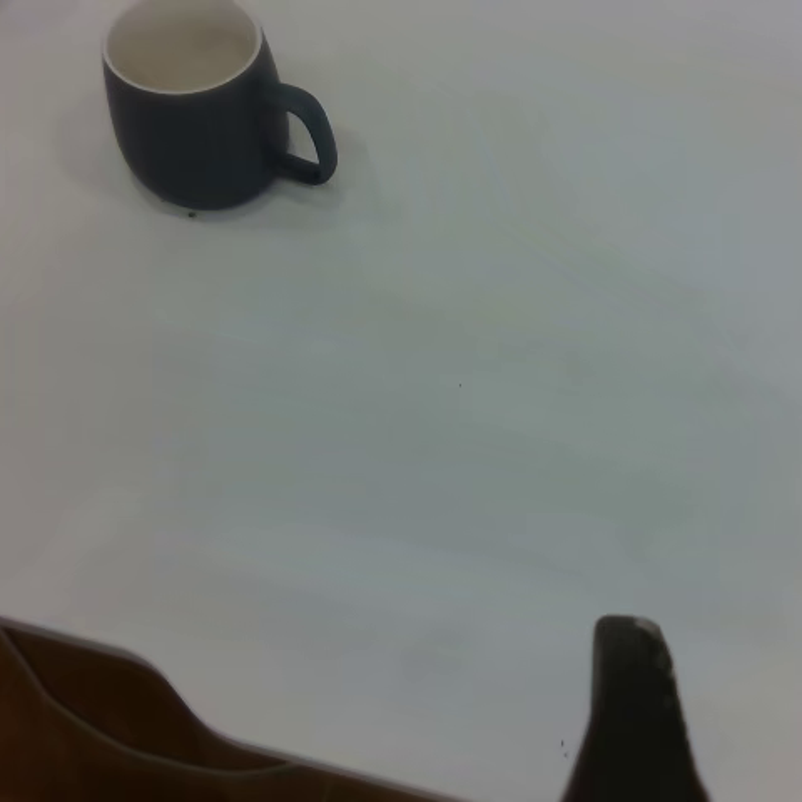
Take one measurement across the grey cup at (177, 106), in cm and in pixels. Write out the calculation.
Real span: about 9.2 cm
Opposite edges: (112, 125), (277, 79)
Span in pixels = sqrt((277 - 112)^2 + (125 - 79)^2) = 171 px
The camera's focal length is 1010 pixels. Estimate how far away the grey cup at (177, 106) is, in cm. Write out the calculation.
Distance = focal length * real span / span in pixels = 1010 * 9.2 / 171 = 54.3 cm
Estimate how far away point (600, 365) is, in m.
0.537
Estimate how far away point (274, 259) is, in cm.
56.2
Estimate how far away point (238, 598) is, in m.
0.468
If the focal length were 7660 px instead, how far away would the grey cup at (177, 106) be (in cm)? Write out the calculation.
Distance = focal length * real span / span in pixels = 7660 * 9.2 / 171 = 412.1 cm
